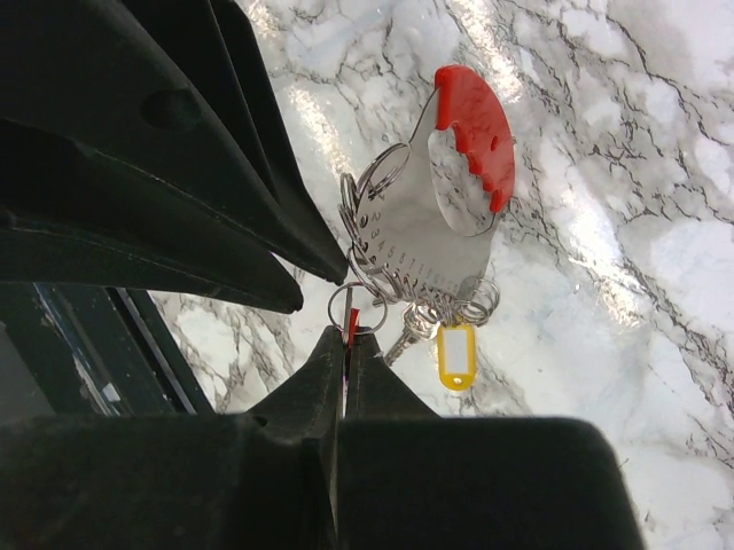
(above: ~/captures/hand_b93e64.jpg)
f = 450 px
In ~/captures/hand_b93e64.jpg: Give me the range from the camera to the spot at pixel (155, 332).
35.2 centimeters
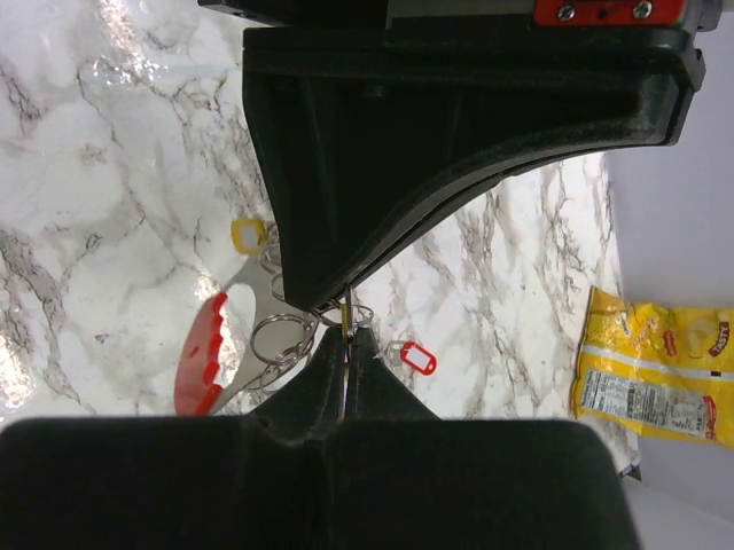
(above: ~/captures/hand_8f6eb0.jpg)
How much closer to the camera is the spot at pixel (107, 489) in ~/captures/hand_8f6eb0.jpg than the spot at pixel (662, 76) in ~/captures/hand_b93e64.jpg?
18.5 centimeters
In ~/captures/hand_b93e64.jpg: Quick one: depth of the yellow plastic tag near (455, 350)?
27.6 centimeters
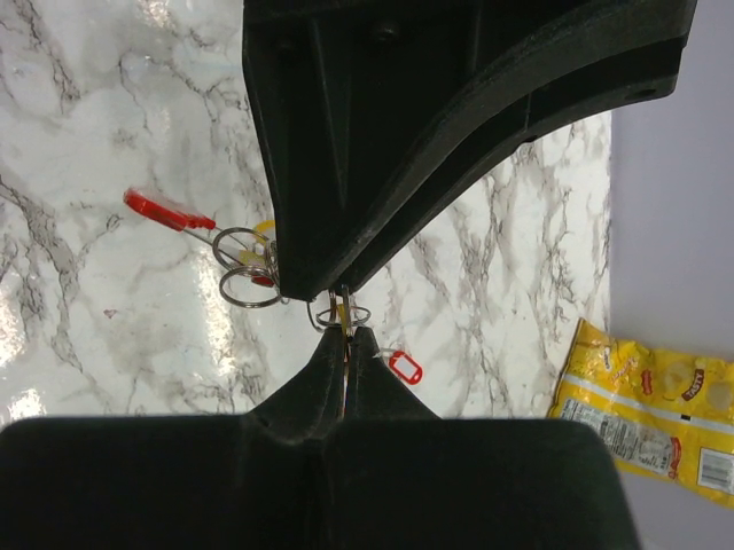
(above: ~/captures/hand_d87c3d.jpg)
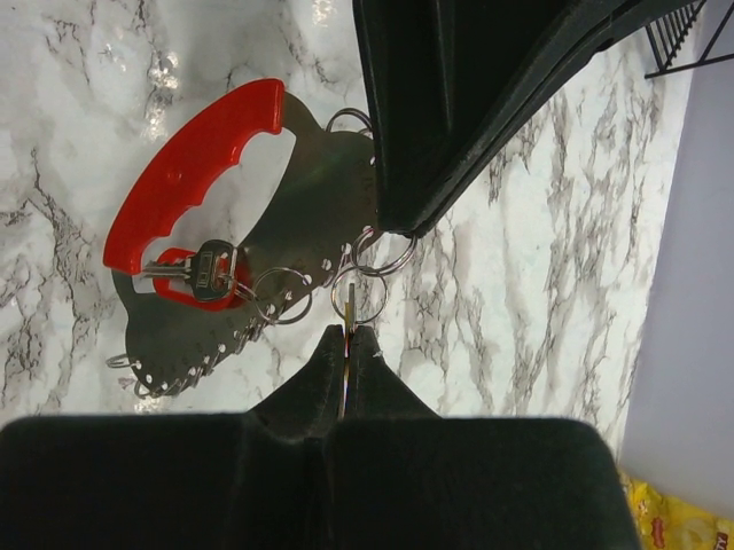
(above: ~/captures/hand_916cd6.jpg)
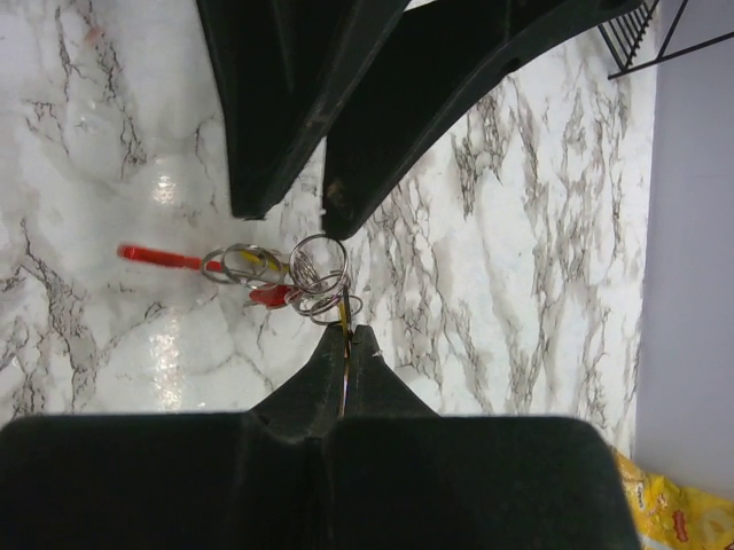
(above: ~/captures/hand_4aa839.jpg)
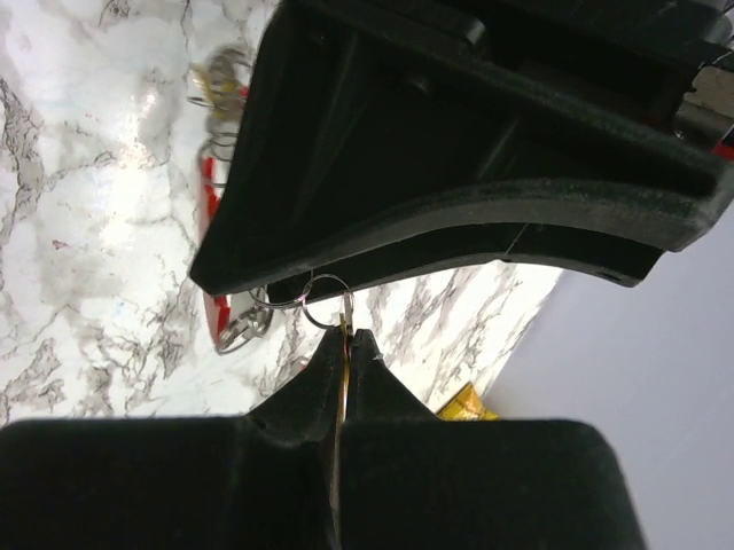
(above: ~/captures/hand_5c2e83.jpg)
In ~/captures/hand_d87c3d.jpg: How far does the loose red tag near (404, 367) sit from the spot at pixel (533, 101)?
37.9 centimeters
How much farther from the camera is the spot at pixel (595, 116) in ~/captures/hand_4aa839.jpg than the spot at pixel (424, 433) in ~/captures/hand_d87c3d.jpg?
46.8 centimeters
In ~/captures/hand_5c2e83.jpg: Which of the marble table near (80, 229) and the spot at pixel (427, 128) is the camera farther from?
the marble table near (80, 229)
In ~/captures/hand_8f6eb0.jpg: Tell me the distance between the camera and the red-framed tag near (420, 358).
45.8 centimeters
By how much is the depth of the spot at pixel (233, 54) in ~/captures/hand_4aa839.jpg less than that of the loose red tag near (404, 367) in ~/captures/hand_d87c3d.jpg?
35.5 centimeters
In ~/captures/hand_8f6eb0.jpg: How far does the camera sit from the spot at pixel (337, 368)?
10.6 centimeters
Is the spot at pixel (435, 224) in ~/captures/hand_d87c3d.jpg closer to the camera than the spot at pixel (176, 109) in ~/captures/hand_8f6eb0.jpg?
no
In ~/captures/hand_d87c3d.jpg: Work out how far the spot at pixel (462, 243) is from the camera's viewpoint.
49.0 centimeters
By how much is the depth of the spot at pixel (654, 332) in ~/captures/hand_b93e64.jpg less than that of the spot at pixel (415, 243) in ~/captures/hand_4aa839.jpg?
12.8 centimeters
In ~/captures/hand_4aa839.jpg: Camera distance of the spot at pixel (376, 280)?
35.4 centimeters
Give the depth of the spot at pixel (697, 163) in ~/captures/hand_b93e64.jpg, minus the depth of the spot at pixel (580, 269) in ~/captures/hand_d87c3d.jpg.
-37.0 centimeters
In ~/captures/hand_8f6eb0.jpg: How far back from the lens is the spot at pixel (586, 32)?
6.7 centimeters
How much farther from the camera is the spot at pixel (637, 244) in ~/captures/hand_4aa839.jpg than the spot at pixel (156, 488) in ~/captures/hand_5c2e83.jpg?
53.6 centimeters
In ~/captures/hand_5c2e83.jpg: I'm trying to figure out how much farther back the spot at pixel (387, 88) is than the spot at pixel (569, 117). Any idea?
2.8 centimeters
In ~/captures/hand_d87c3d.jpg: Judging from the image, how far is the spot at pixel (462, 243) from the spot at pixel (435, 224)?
4.3 centimeters
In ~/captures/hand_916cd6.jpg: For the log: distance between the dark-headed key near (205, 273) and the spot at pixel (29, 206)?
11.5 centimeters
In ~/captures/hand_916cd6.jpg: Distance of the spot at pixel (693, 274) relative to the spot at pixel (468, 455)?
64.9 centimeters
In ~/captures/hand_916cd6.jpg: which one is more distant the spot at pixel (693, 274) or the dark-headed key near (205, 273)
the spot at pixel (693, 274)
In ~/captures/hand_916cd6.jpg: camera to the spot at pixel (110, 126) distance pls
22.7 centimeters
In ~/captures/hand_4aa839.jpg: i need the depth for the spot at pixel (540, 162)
45.4 centimeters
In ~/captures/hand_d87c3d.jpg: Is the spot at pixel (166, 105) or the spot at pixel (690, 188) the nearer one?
the spot at pixel (166, 105)
